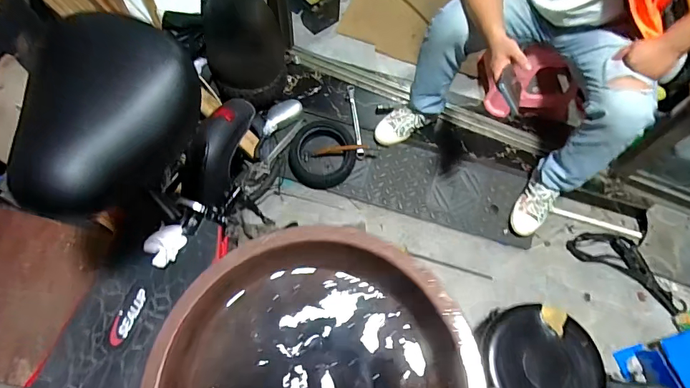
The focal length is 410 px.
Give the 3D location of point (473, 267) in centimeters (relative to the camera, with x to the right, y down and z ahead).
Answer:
(42.9, 24.5, 137.0)

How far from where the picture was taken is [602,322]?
1310mm

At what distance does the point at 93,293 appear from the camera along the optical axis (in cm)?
85.2

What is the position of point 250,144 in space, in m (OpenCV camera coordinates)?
(-0.334, -0.175, 1.445)

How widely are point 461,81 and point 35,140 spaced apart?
1.442 meters

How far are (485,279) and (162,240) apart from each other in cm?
99.8

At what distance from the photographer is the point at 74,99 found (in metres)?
0.571

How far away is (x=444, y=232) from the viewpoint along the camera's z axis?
4.596ft

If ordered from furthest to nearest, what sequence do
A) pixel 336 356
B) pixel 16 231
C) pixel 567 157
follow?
pixel 567 157 → pixel 16 231 → pixel 336 356

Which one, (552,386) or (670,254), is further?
(670,254)

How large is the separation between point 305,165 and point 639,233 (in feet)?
3.846

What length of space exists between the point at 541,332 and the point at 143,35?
112.2cm

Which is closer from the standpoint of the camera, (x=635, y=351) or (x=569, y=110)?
(x=635, y=351)

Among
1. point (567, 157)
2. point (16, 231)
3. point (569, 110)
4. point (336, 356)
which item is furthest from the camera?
point (569, 110)

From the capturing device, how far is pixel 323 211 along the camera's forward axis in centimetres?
143.2

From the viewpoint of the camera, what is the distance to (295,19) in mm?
1665

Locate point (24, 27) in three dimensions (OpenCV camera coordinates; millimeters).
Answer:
(-917, -477, 1176)

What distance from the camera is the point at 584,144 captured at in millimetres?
1121

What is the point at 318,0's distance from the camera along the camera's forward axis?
1591 mm

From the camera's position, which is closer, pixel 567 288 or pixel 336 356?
pixel 336 356

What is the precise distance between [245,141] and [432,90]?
65.8 cm

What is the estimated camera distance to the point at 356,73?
1628mm

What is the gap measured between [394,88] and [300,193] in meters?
0.549
